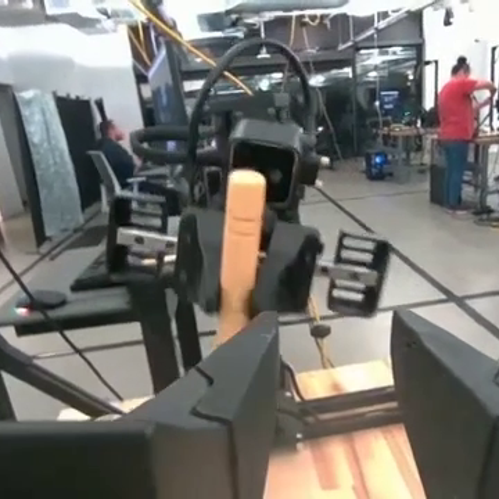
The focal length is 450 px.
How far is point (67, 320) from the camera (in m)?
1.083
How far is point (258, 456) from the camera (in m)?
0.076
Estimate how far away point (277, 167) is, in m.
0.296
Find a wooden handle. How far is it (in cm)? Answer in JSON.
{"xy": [246, 200], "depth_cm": 20.7}
